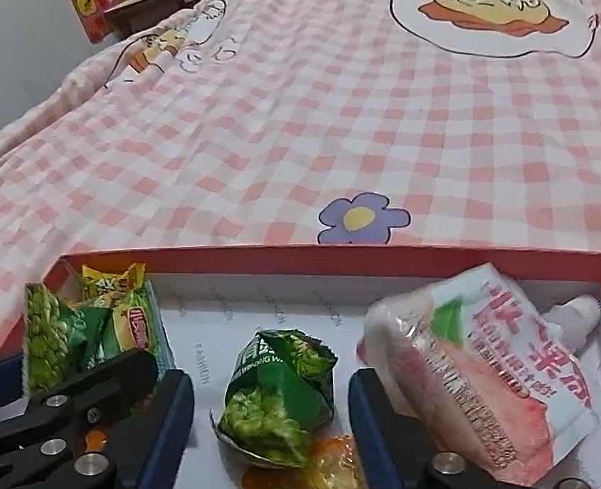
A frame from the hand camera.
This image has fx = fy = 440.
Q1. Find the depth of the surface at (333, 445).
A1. Its depth is about 13.1cm.

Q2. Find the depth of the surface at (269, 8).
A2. Its depth is about 56.8cm.

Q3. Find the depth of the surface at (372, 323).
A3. Its depth is about 14.1cm.

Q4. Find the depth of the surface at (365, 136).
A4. Its depth is about 30.2cm.

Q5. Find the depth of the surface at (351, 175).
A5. Its depth is about 26.9cm.

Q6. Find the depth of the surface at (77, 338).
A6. Its depth is about 14.5cm.

